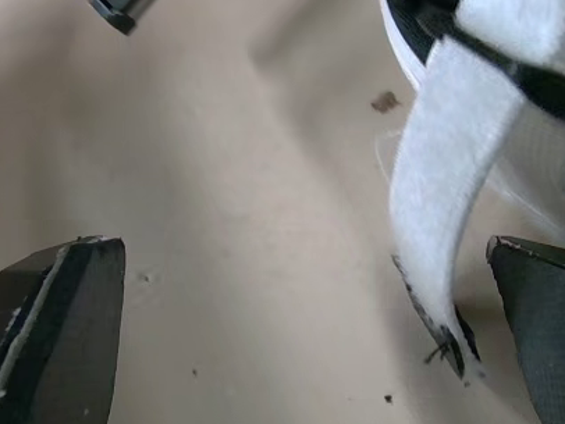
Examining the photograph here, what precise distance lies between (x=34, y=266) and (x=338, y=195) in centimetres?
7.7

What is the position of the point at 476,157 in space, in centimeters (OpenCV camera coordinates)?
(2.6, -0.7, 7.5)

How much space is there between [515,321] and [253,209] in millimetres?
71

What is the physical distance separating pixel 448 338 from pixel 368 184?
42 mm

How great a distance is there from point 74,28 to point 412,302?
183 mm

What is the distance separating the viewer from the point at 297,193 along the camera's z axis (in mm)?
139

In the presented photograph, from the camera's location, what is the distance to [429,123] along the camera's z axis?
0.08 meters

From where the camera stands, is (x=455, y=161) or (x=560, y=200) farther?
(x=560, y=200)

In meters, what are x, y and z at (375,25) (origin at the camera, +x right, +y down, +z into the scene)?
(0.024, -0.049, 0.144)

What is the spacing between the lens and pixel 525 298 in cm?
8.9

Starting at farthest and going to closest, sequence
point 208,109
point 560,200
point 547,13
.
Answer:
point 208,109 > point 560,200 > point 547,13

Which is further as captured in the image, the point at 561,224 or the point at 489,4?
the point at 561,224

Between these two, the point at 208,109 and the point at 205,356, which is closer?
the point at 205,356

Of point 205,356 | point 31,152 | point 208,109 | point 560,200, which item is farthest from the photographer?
point 31,152

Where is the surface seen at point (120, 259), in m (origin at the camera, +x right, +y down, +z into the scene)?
(-0.028, 0.008, 0.094)

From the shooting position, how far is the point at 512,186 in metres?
0.11

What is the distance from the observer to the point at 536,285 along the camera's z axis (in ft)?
0.28

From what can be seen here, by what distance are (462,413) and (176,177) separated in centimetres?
10.0

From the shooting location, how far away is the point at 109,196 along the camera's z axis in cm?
17.4

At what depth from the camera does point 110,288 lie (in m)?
0.09

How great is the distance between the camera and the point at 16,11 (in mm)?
255

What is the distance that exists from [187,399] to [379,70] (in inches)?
3.73

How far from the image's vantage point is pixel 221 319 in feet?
0.45
